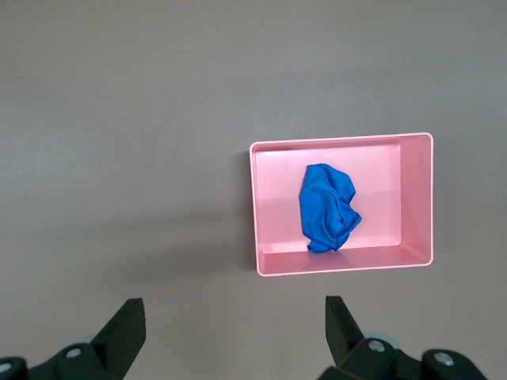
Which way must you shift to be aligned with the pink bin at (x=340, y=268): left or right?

right

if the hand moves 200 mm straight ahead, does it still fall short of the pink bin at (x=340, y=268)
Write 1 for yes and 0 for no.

1

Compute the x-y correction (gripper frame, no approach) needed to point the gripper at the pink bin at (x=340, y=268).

165 mm to the right, then 122 mm down

